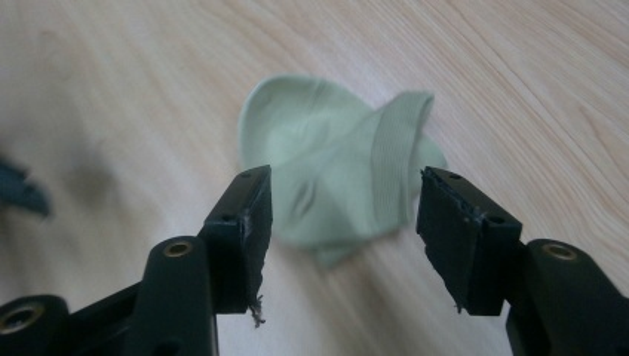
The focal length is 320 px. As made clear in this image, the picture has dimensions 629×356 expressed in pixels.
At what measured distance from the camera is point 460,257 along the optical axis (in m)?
0.078

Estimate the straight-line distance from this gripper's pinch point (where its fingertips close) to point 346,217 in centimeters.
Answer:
3.7

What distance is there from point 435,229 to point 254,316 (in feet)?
0.299

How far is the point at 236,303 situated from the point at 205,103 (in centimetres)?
13.8

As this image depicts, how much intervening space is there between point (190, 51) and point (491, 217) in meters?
0.193

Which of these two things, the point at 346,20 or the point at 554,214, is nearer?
the point at 554,214

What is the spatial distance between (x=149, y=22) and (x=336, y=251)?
0.618 feet

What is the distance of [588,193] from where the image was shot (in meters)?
0.157

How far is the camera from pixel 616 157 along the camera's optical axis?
0.162 meters

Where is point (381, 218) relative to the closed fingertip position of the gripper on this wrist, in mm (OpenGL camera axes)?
(22, -12, -32)

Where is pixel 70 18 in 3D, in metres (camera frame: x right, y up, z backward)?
(-0.162, 0.106, -0.213)

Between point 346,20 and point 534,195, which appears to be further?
point 346,20

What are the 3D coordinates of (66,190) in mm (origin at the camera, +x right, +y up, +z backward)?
(-133, -7, -171)

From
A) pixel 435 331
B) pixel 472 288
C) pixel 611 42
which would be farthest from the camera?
pixel 611 42

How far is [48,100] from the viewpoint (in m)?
0.192

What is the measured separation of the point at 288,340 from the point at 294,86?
0.123 metres

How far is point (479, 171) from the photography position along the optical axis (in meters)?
0.163

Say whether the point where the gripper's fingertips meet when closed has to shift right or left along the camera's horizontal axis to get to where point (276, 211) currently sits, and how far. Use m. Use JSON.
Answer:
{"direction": "left", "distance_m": 0.026}

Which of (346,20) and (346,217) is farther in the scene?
(346,20)

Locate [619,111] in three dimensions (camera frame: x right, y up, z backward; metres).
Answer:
(0.162, 0.035, -0.170)

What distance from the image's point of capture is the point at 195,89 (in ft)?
0.620

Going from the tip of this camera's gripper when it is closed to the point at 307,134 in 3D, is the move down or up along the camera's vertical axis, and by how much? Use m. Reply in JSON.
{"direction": "up", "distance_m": 0.030}

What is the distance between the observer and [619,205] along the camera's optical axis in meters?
0.154

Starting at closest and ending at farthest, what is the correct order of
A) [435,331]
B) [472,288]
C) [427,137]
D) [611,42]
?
[472,288]
[435,331]
[427,137]
[611,42]

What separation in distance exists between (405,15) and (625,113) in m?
0.130

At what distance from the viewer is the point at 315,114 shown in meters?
0.179

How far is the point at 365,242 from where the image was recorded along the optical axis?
0.502 ft
